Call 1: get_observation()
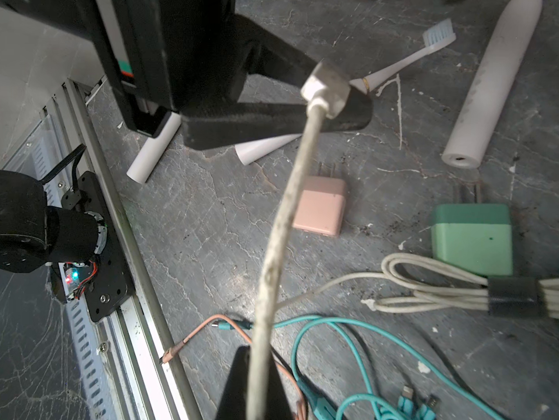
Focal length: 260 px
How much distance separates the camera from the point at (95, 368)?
300 millimetres

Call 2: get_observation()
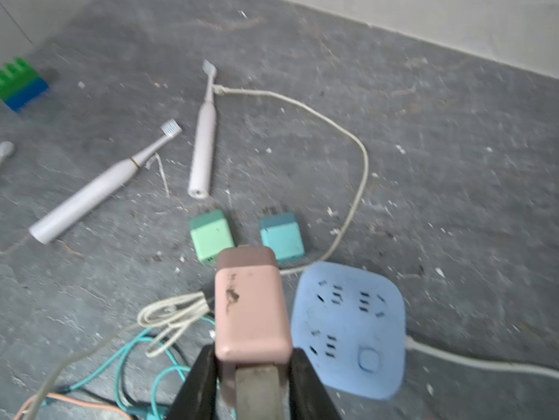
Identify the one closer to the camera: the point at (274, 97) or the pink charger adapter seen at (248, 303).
The pink charger adapter seen at (248, 303)

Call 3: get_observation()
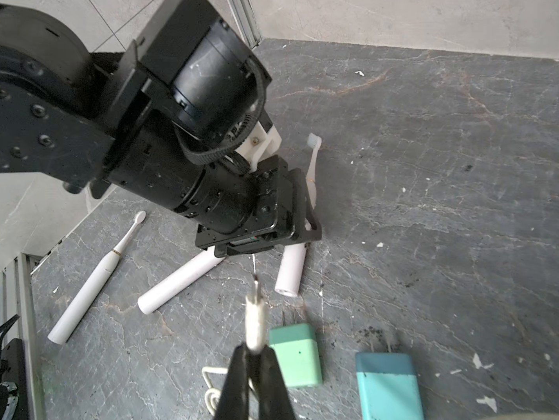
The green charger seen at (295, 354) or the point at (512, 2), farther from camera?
The point at (512, 2)

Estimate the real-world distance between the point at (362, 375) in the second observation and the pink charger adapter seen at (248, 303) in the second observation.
179 millimetres

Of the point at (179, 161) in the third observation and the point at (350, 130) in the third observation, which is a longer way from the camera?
The point at (350, 130) in the third observation

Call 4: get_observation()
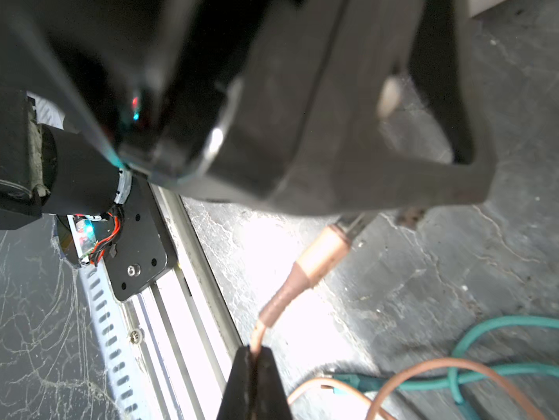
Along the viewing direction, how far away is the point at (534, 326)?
132 millimetres

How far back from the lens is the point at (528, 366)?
130 millimetres

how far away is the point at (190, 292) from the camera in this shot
205 millimetres

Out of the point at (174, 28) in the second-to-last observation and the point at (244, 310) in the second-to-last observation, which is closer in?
The point at (174, 28) in the second-to-last observation

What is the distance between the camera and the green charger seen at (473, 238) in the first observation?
190 millimetres

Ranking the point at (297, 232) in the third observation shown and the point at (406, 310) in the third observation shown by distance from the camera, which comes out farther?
The point at (406, 310) in the third observation shown

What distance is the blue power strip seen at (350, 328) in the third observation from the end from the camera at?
238 millimetres

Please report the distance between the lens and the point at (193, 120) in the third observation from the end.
358 millimetres

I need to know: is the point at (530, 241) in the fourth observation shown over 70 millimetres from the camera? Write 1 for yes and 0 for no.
1

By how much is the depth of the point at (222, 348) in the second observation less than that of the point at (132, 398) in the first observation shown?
194 millimetres

